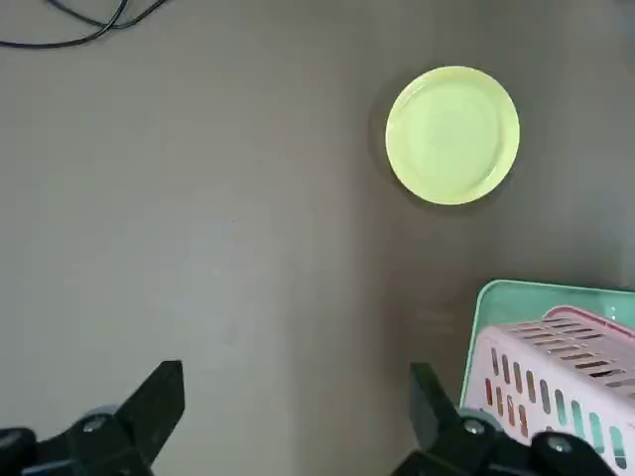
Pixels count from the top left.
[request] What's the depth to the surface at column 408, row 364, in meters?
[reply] 0.585
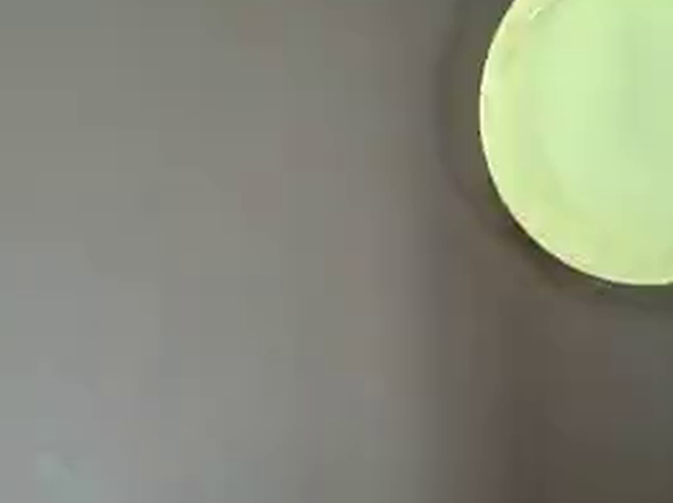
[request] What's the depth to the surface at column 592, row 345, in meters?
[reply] 0.559
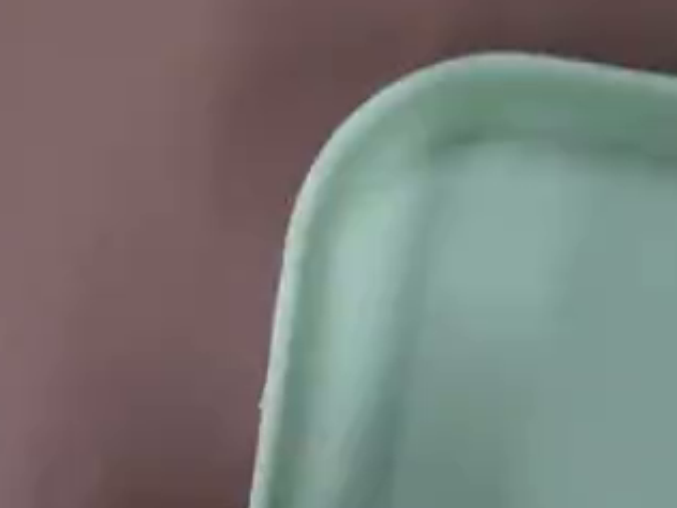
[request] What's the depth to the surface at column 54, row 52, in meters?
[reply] 0.159
